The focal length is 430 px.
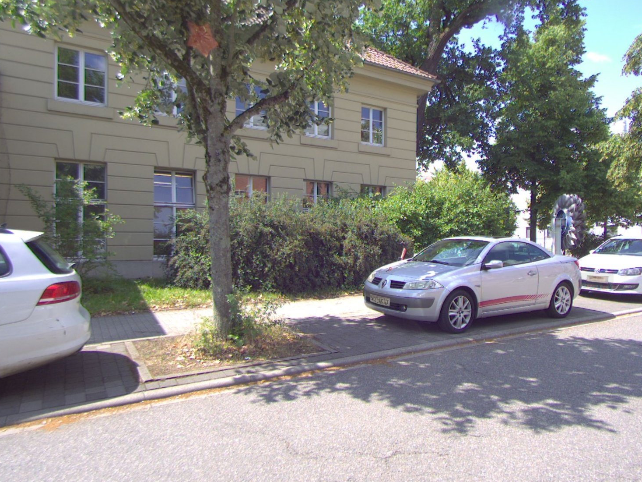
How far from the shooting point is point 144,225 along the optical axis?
13.3 m

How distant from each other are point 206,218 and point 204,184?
40 cm

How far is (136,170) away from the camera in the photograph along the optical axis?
516 inches

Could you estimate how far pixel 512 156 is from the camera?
75.3 feet

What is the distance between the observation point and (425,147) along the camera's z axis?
27250 mm

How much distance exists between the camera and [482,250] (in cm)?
680

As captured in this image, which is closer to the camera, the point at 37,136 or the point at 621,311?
the point at 621,311

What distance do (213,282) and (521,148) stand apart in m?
23.9

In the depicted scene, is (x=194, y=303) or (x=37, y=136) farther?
(x=37, y=136)

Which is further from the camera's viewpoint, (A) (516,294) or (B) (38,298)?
(A) (516,294)

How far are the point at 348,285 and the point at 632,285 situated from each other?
20.4 ft

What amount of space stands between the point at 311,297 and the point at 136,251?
683 cm

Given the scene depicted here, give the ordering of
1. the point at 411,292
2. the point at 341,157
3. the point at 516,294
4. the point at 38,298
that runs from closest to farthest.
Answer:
the point at 38,298
the point at 411,292
the point at 516,294
the point at 341,157

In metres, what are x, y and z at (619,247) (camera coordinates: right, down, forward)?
(8.06, 0.16, 11.41)

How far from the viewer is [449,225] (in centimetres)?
1217

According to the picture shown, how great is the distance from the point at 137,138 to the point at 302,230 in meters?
6.48

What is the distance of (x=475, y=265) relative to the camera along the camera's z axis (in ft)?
21.4

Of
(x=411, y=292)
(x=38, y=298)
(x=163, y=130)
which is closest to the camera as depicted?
(x=38, y=298)

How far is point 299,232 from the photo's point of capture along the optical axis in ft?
32.8

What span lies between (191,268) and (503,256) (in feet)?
21.4

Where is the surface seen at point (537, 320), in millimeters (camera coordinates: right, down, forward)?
(3540, 1257, 6969)

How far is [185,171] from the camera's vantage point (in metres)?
15.1

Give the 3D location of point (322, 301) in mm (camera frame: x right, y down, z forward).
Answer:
(42, 1154, 8598)
